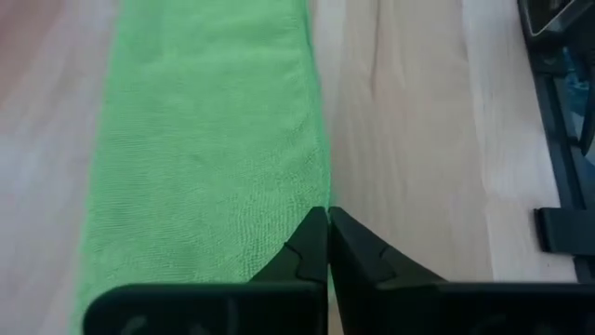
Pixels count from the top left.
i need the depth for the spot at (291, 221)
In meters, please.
0.174
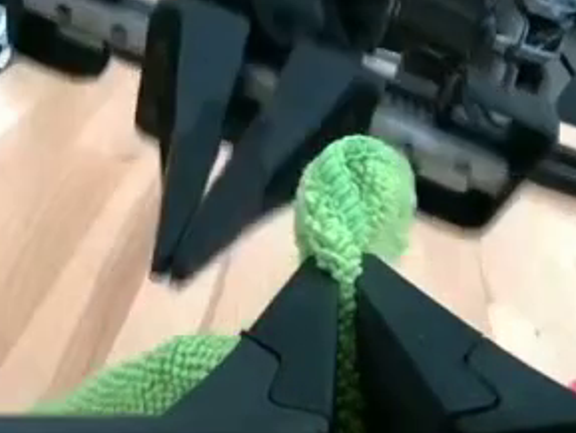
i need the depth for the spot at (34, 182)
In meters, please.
0.434
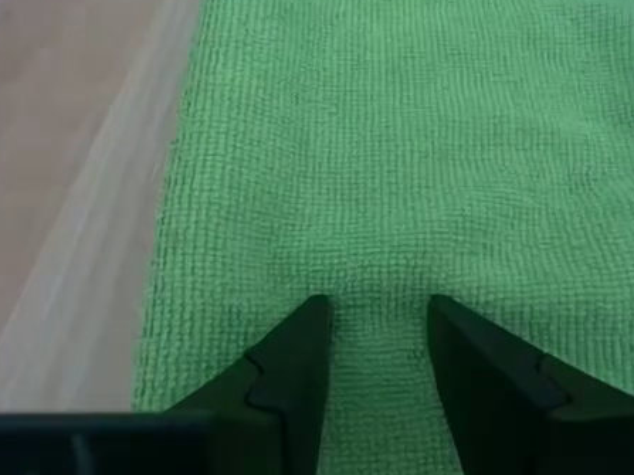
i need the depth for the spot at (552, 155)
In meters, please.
0.116
